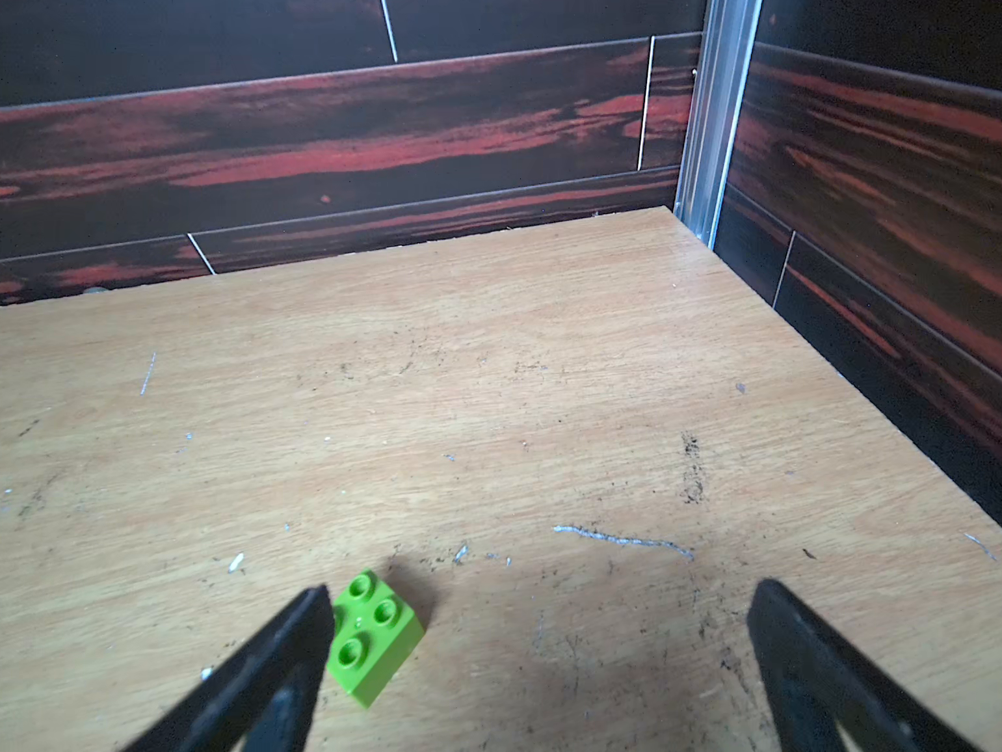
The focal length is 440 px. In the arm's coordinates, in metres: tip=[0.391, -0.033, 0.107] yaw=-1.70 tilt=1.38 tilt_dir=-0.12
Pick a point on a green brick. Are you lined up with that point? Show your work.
Green brick: pixel (376, 639)
Where the gripper would land if lowered vertically: (549, 746)
Offset right in the picture: about -0.064 m
Offset up in the picture: about 0.026 m
Picture right, in the arm's axes = (cos(yaw), sin(yaw)) = (cos(-1.70), sin(-1.70)) = (-0.129, -0.992)
Picture up, in the arm's axes = (-sin(yaw), cos(yaw)) = (0.992, -0.129)
Move = offset right * picture right + offset up * picture up = -0.064 * (-0.129, -0.992) + 0.026 * (0.992, -0.129) = (0.034, 0.060) m
Target = tip + move = (0.391, -0.033) + (0.034, 0.060) = (0.425, 0.027) m
Distance to move = sqrt(0.034^2 + 0.060^2) = 0.069 m
Lined up (within 0.02 m)? 0.069 >= 0.02, so no
